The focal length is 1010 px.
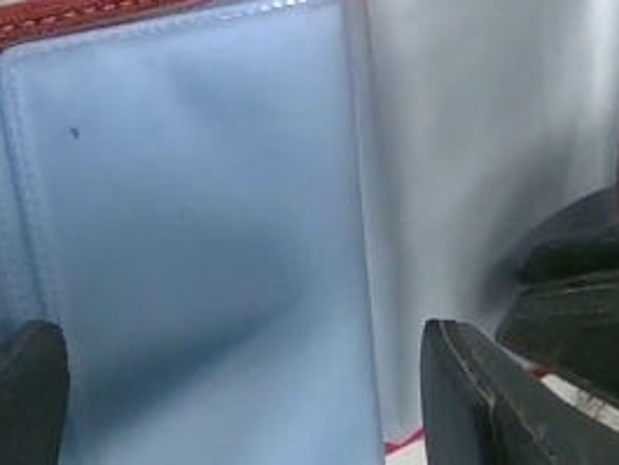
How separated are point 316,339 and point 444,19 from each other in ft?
0.20

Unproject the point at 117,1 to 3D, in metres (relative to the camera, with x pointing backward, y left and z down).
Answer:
(-0.149, 0.028, -0.034)

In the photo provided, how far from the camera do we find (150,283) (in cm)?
15.7

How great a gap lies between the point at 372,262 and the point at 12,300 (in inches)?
2.55

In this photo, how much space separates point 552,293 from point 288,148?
0.206 feet

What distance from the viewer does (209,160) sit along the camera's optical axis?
156 millimetres

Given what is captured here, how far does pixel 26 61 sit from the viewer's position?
5.40 inches

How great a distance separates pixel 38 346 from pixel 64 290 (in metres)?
0.02

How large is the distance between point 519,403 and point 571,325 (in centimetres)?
8.4

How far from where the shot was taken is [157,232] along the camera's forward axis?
155mm

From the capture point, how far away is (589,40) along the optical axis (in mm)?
199

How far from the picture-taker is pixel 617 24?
0.663ft

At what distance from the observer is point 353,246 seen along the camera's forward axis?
176 mm

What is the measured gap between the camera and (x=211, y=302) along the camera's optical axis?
16.3 cm

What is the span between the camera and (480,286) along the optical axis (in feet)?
0.67

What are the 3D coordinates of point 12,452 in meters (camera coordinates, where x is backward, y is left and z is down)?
(-0.117, 0.034, 0.025)

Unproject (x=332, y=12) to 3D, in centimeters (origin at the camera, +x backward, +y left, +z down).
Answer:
(-16.1, -0.4, -3.5)
